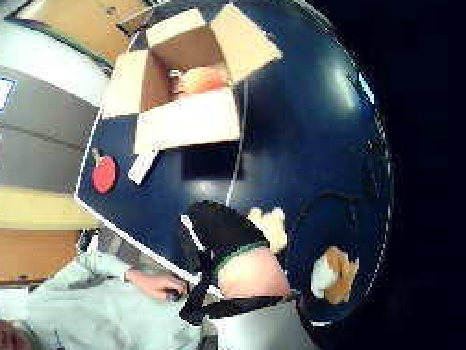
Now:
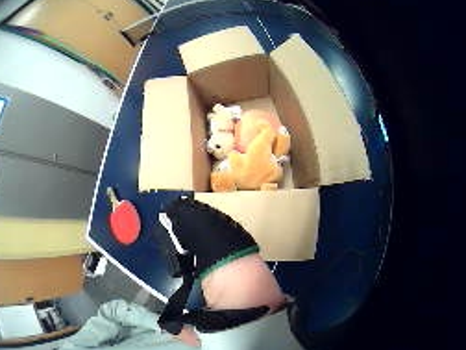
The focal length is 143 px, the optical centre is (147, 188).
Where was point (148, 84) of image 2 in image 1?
[119, 58]
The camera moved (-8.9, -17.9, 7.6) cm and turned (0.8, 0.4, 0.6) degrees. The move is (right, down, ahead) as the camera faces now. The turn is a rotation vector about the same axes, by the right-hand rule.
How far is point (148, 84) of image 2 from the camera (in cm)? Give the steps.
Match in image 1: (119, 58)
Lens distortion: too large to triangulate
Depth ≈ 30.7 cm
